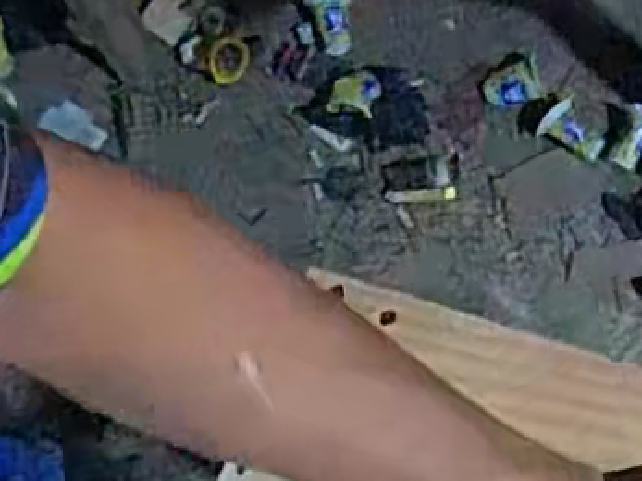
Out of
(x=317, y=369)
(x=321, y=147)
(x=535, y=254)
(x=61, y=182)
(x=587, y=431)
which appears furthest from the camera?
(x=321, y=147)

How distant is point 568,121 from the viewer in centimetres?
154.9

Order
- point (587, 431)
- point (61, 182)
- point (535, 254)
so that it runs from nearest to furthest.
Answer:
point (61, 182) → point (587, 431) → point (535, 254)

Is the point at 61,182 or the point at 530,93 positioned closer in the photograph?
the point at 61,182

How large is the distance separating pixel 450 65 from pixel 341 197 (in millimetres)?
269

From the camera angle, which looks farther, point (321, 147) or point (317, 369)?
point (321, 147)

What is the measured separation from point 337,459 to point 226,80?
54.69 inches

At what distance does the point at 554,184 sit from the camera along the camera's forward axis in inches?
60.27

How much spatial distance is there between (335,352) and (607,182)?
3.948ft

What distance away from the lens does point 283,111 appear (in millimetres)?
1705

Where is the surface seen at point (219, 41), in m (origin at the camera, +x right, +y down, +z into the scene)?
(-0.165, -0.324, 1.731)

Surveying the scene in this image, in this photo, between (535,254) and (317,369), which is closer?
(317,369)

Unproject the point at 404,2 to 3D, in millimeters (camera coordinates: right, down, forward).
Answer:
(133, -387, 1689)

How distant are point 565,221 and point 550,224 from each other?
22mm

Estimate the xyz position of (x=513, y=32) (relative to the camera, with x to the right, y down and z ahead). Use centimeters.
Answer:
(30.0, -32.7, 161.6)

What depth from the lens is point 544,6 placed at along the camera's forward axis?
1612 millimetres

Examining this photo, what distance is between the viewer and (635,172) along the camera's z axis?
148.9 centimetres

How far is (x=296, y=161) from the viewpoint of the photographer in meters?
1.675

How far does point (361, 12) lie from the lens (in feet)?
5.554

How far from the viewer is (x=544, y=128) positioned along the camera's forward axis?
1.560 metres

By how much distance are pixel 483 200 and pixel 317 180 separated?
0.850 feet

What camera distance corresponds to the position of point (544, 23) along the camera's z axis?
160.7cm

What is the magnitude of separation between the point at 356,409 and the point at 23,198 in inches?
5.37
